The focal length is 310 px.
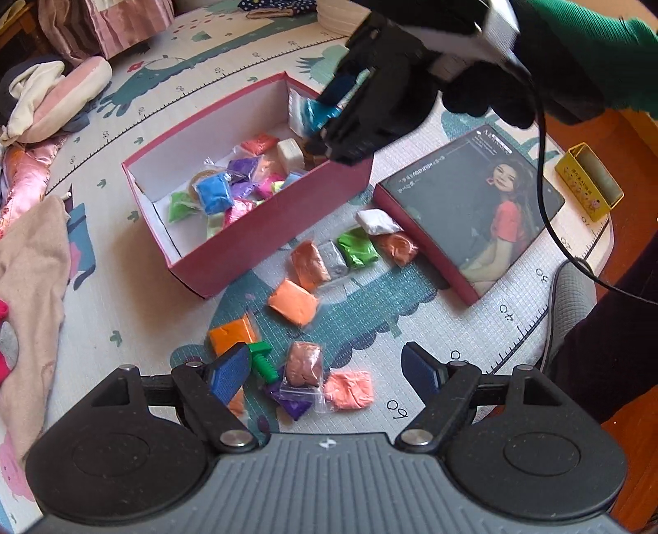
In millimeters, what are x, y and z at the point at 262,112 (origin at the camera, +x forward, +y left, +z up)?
(445, 103, 262)

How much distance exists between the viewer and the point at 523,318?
0.372 m

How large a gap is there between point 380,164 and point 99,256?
1.601ft

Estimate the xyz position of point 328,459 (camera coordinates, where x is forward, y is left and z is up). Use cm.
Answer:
(5.4, 0.0, -3.8)

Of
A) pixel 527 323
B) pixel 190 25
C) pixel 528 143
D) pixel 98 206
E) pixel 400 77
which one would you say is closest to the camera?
pixel 400 77

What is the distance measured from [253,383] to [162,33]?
1.164 meters

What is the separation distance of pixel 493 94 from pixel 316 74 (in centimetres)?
55.6

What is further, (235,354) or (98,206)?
(98,206)

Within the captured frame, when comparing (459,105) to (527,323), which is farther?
(527,323)

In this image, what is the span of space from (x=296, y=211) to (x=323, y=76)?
0.395 meters

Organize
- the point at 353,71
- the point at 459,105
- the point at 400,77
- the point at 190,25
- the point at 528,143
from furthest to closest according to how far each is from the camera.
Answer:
the point at 190,25 → the point at 528,143 → the point at 353,71 → the point at 459,105 → the point at 400,77

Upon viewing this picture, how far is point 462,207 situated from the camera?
39.7 cm

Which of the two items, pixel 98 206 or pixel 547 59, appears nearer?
pixel 547 59

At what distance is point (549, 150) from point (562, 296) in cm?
35.6

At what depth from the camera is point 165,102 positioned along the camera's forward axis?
1.791 ft

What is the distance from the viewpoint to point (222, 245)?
314mm

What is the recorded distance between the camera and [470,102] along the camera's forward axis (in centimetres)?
13.8

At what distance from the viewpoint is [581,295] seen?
0.340 m

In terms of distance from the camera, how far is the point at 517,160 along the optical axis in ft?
1.433

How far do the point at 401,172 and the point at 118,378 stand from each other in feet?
1.376

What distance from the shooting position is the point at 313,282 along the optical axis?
14.57 inches

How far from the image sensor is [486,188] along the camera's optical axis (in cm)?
41.2

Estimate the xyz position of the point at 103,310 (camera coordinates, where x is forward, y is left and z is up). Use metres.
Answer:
(0.377, 0.340, -0.056)
